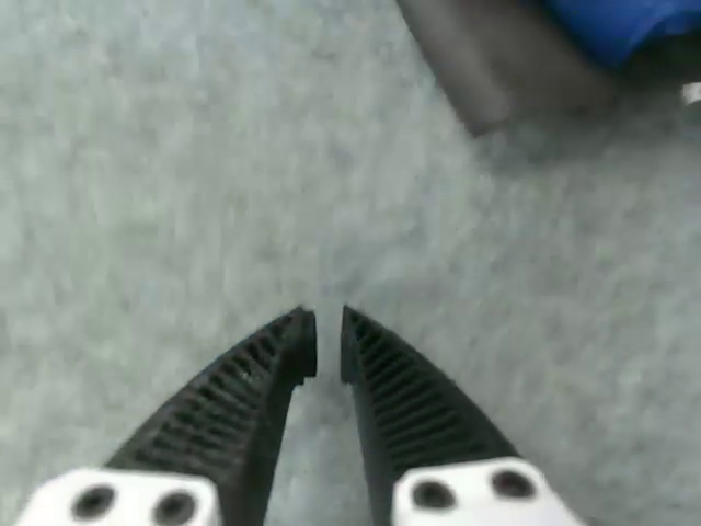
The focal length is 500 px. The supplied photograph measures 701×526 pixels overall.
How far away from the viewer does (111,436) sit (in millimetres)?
127

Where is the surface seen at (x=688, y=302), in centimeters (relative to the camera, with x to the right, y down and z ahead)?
(9.7, 1.3, 14.1)

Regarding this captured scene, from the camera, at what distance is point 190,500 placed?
73mm

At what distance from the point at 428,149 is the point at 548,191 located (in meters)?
0.04

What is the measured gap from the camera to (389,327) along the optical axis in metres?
0.14

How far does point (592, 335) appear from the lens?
13.8 centimetres

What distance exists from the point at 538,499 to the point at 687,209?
0.11m

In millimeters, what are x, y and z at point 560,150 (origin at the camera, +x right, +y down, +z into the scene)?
(61, -30, 142)

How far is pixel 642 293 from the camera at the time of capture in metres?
0.14

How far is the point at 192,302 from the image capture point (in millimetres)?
131

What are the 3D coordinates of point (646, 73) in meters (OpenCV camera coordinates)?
(0.088, -0.053, 0.146)

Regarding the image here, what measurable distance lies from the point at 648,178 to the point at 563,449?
0.08 meters

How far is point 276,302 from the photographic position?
0.436 ft

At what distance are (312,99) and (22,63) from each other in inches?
3.08

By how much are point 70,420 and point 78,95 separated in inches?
3.34

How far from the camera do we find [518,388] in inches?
5.33

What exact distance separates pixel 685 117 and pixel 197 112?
0.458 feet

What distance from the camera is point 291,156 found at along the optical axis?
136 millimetres
